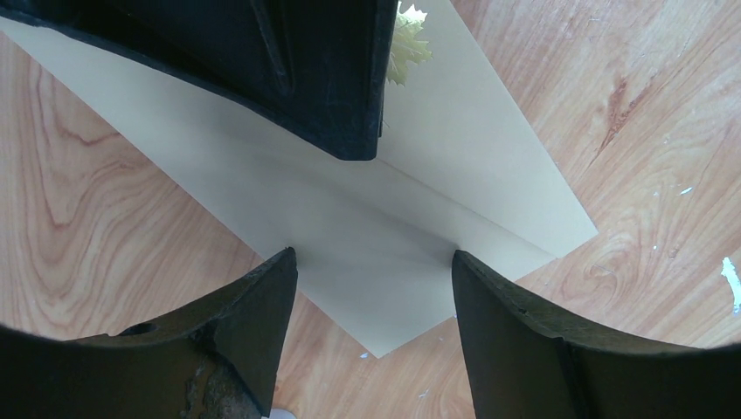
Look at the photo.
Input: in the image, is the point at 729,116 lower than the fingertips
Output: no
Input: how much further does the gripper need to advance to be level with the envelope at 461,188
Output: 1.3 centimetres
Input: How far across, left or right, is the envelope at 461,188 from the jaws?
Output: right 3.2 centimetres
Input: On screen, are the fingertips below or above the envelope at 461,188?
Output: below
